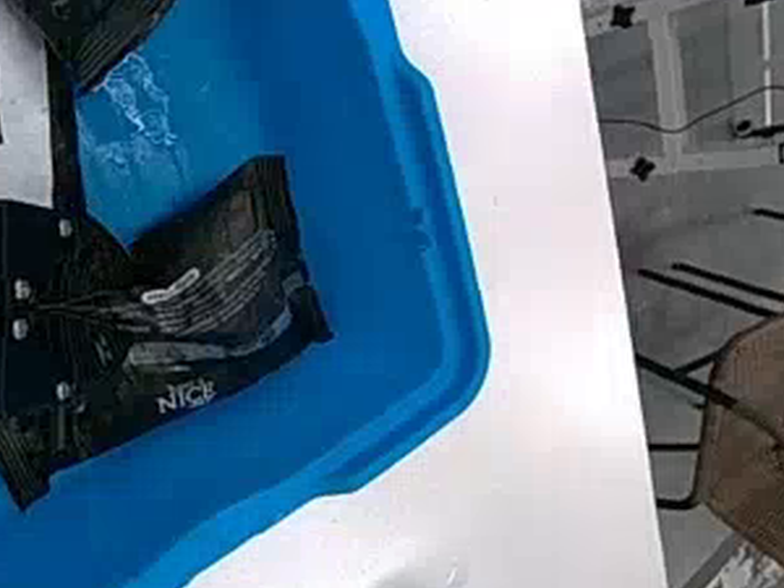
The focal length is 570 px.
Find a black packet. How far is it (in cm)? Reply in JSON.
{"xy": [194, 307], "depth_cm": 20.8}
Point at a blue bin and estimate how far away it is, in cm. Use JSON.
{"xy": [262, 74], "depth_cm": 21.9}
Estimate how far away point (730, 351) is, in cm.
110.4
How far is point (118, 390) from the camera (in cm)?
21.1
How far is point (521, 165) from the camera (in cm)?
31.7
